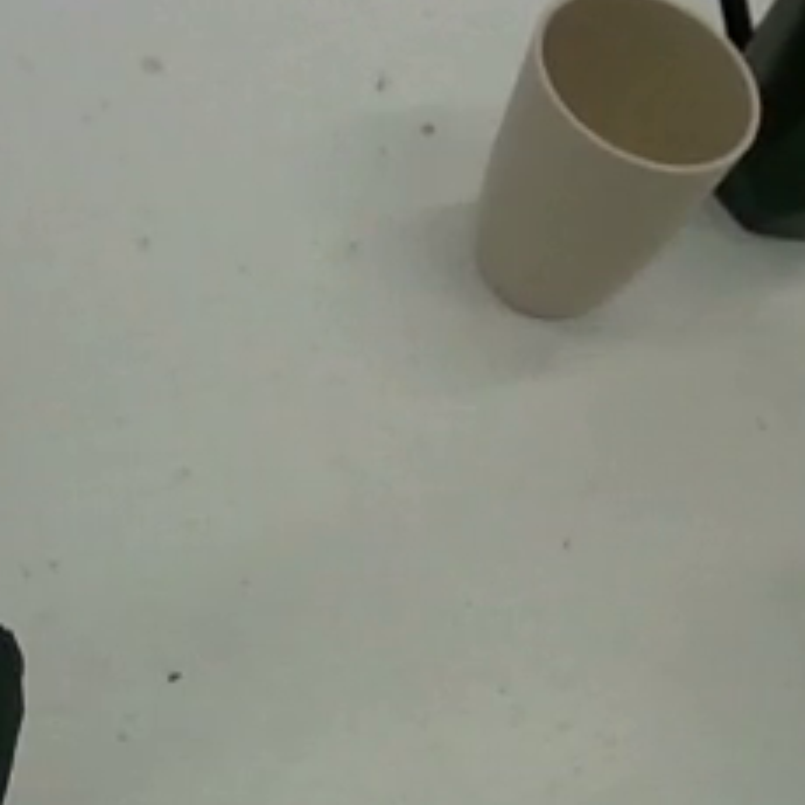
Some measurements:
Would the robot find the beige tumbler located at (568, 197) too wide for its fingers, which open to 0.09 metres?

No

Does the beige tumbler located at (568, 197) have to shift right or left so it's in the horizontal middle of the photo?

Left

